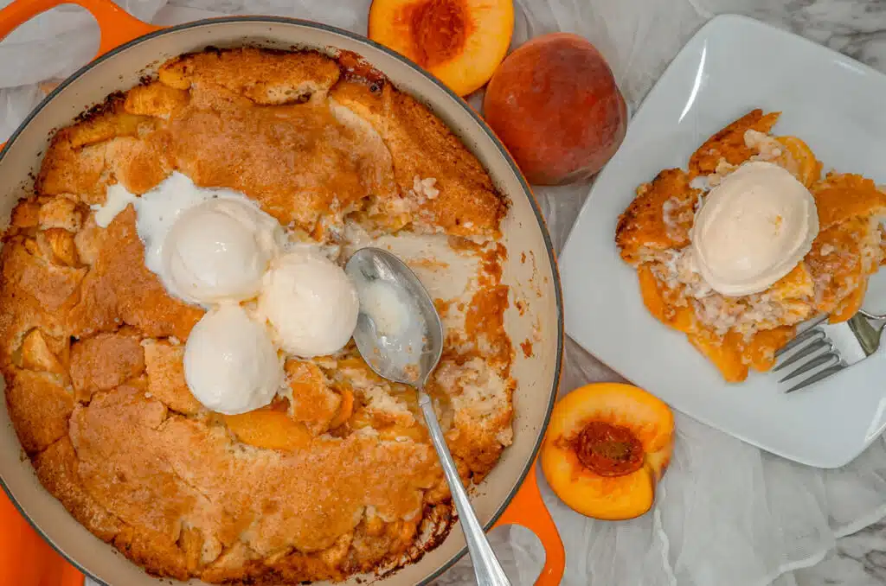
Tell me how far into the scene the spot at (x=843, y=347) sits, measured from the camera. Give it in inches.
around 21.1 inches
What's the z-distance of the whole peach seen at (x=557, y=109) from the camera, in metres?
around 0.494 metres
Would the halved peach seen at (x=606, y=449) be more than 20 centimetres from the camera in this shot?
yes
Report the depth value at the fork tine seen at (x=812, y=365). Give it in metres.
around 0.534 metres
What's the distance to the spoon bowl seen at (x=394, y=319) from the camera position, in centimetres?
around 48.2 centimetres
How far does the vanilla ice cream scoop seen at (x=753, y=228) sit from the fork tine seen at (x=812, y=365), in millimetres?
around 89 millimetres
